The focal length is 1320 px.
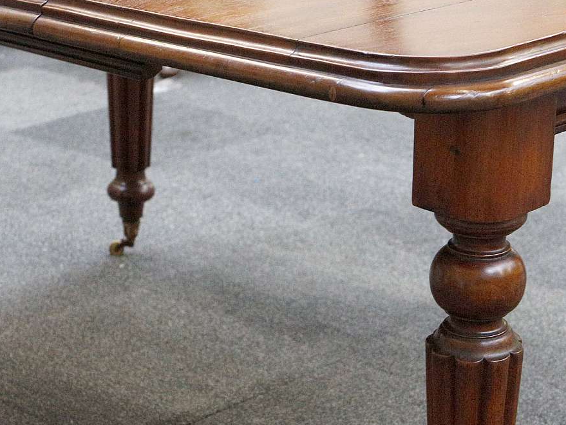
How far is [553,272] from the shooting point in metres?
2.05

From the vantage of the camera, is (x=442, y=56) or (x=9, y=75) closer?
(x=442, y=56)

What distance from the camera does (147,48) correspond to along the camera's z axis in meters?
1.03

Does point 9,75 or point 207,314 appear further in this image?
point 9,75

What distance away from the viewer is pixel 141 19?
3.46ft

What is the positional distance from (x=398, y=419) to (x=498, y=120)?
0.72m

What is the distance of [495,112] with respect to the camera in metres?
0.98

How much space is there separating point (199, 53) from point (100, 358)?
880 mm

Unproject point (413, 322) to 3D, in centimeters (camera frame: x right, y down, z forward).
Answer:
(19, 16, 189)

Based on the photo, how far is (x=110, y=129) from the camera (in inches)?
87.0

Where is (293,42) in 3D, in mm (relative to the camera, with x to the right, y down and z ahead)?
(7, -122, 961)

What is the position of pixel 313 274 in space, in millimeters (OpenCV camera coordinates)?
(48, 96, 2051)

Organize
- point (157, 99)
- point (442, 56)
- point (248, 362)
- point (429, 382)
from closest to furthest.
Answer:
1. point (442, 56)
2. point (429, 382)
3. point (248, 362)
4. point (157, 99)

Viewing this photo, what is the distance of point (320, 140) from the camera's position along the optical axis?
2681mm

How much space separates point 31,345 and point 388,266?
580mm

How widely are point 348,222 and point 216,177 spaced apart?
0.33 meters

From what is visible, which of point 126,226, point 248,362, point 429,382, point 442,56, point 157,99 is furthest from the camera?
point 157,99

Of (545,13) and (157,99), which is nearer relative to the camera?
(545,13)

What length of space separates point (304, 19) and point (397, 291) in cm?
101

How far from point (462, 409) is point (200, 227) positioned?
1.19m

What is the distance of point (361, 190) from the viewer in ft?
7.91

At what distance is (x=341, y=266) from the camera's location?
2078 mm

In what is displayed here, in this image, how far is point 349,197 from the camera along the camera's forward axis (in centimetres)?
238
